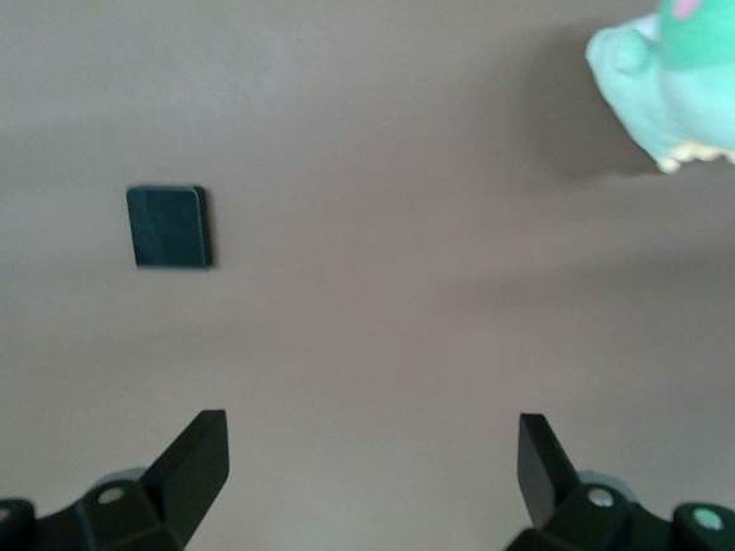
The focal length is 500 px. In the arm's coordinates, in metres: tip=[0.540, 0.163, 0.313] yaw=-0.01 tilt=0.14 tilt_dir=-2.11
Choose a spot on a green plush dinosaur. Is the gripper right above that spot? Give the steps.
Green plush dinosaur: at (710, 77)
Where the gripper would land: (418, 229)
Gap right in the image ≈ 0.176 m
Gap up in the image ≈ 0.122 m
Image right, in the arm's axes = (cos(yaw), sin(yaw)) = (cos(-0.01), sin(-0.01)) = (1.000, -0.010)
Image up, in the arm's axes = (-sin(yaw), cos(yaw)) = (0.010, 1.000)
Move = gap right × image right + gap up × image up = 0.176 × (1.000, -0.010) + 0.122 × (0.010, 1.000) = (0.177, 0.120) m
New position = tip + move = (0.540, 0.163) + (0.177, 0.120) = (0.717, 0.283) m
Distance to move = √(0.177² + 0.120²) = 0.214 m
Lined up (within 0.02 m)? 0.214 ≥ 0.02, so no
